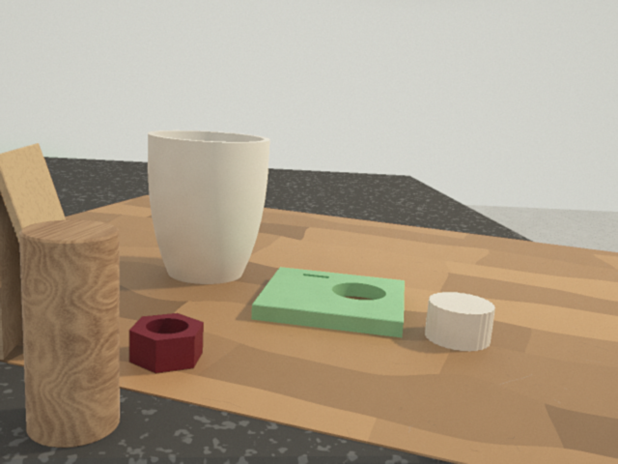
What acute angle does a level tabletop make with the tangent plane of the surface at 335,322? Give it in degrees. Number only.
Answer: 90
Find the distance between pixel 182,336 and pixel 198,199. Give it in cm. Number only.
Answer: 12.7
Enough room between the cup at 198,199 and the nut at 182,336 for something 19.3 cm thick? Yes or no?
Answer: No.
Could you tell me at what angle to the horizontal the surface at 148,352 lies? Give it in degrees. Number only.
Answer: 90
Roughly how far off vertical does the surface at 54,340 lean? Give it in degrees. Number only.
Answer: 0
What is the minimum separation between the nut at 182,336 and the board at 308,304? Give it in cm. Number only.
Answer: 5.4
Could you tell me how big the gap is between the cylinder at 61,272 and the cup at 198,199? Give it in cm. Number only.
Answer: 15.3
